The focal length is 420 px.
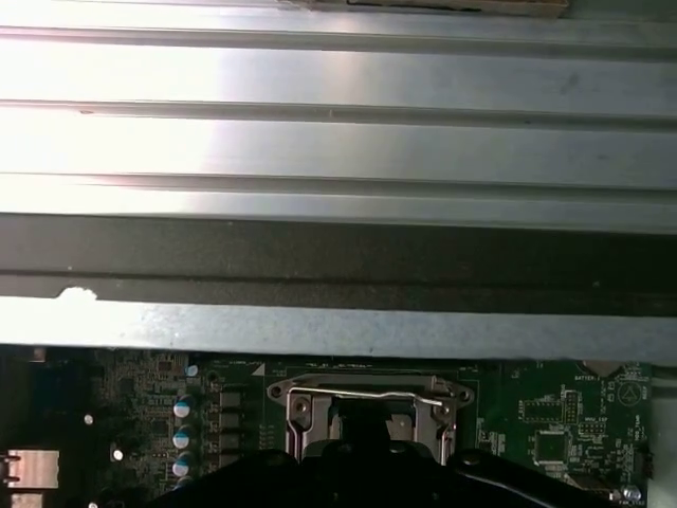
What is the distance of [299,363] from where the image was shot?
0.691 feet

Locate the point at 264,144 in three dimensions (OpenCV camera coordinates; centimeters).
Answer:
(-4.2, -6.5, 23.6)

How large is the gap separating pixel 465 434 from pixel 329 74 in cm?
20.7

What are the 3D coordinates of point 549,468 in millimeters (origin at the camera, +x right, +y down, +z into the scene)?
(109, 108, 214)

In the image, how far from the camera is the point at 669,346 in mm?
61

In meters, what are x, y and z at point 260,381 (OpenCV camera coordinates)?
(-0.039, 0.062, 0.211)

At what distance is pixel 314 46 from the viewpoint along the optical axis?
23.5 cm

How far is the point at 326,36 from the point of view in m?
0.235

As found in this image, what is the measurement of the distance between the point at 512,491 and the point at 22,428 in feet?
0.690

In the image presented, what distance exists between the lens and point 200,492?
90 mm

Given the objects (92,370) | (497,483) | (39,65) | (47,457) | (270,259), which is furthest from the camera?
(39,65)

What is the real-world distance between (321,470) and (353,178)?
167 mm

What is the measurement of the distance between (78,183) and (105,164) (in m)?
0.019

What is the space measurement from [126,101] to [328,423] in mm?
207

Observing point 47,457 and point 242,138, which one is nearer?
point 47,457

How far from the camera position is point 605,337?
61 mm

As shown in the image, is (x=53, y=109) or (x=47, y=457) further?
(x=53, y=109)

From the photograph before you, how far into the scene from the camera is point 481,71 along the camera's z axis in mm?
235

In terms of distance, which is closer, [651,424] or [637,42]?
[651,424]

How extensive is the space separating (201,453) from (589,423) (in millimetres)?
200

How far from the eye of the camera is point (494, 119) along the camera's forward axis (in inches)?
9.29

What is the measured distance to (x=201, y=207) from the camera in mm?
238

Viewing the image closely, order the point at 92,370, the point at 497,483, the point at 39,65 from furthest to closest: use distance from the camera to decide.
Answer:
the point at 39,65, the point at 92,370, the point at 497,483
